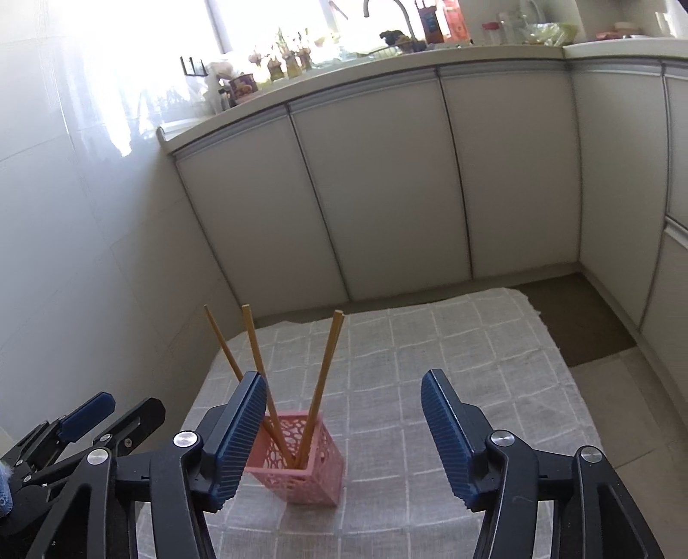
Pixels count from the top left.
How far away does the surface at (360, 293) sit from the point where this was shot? 39.2 inches
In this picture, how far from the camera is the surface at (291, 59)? 42.1 inches
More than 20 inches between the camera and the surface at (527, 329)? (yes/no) no
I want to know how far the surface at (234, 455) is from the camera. 2.5 inches
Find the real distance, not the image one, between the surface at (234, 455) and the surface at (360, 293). 36.9 inches
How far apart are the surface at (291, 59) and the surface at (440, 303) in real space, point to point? 46.4 inches
